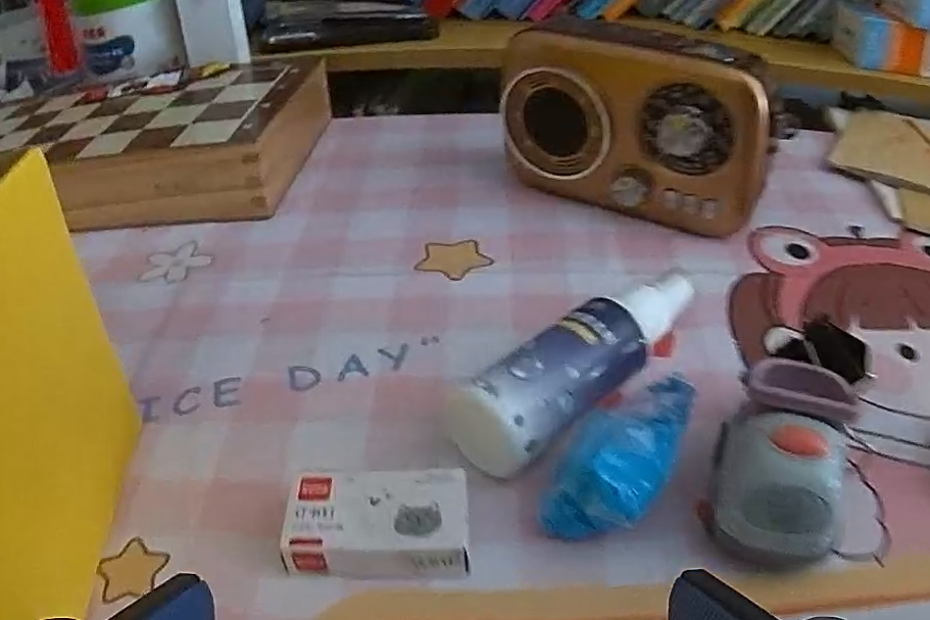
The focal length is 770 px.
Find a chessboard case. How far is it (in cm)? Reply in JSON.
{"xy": [146, 141], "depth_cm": 37.3}
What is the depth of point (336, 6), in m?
0.488
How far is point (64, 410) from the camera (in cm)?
21.4
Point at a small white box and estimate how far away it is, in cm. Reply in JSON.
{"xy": [377, 535], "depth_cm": 21.7}
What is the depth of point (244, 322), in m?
0.320
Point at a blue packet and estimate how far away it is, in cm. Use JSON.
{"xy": [615, 461], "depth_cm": 21.0}
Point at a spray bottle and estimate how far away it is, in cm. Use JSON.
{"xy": [560, 372], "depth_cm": 23.9}
